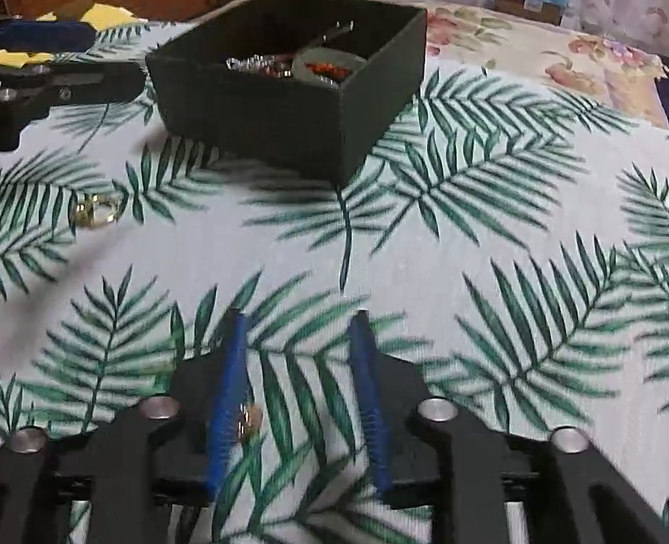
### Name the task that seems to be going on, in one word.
Tidying

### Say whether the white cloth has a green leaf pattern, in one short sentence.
Yes, the white cloth has a green leaf pattern.

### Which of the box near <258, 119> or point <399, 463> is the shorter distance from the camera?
Point <399, 463>.

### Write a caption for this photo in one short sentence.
A gripper reaches over a leaf-print cloth with small shiny items and a dark open box.

